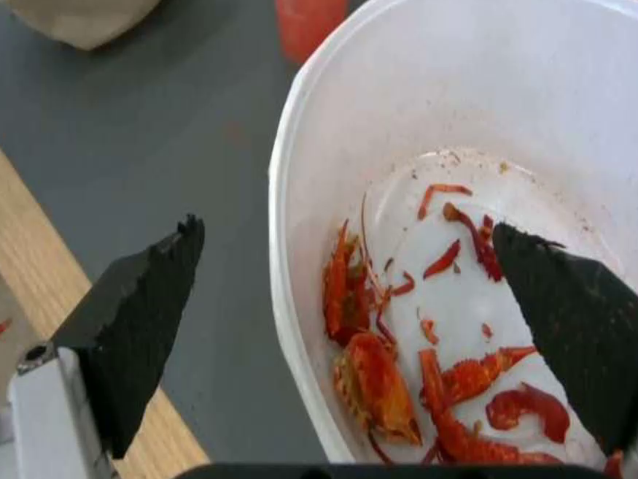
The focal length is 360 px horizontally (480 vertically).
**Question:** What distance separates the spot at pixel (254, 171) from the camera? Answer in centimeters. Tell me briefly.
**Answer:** Somewhere near 25.8 cm.

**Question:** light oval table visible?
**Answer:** No

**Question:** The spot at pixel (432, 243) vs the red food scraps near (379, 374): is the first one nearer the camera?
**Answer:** No

